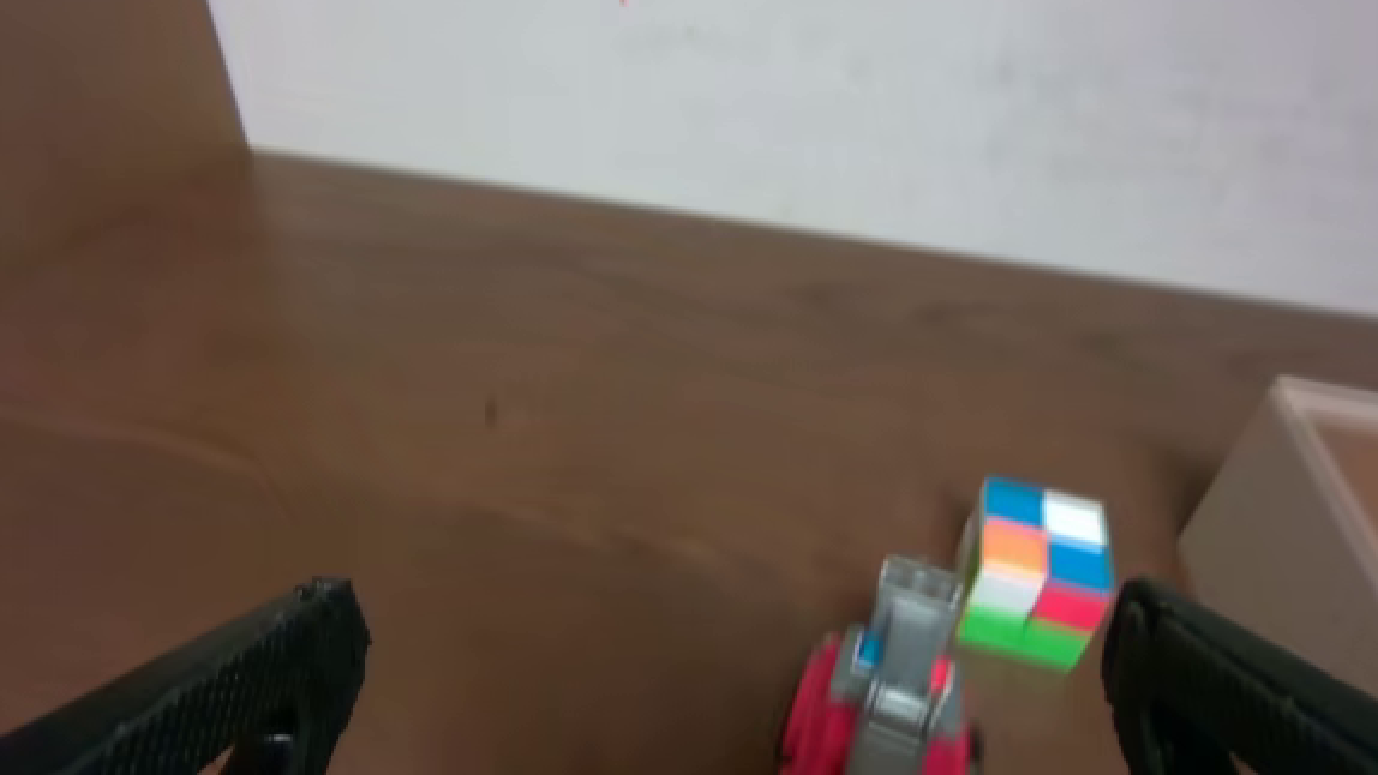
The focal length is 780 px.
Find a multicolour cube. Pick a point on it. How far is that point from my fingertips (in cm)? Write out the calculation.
Where the fingertips would meet: pixel (712, 621), depth ≈ 9.5 cm
Multicolour cube: pixel (1038, 536), depth ≈ 31.1 cm
Ahead = object depth - fingertip depth = 31.1 - 9.5 = 21.6 cm
Right of the fingertips ≈ 12.8 cm
Down from the fingertips ≈ 4.3 cm
Straight-line distance = √(ahead² + right² + down²) = √(21.6² + 12.8² + 4.3²) = 25.5 cm
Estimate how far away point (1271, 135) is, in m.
0.527
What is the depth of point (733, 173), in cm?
61.8
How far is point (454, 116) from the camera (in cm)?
64.7
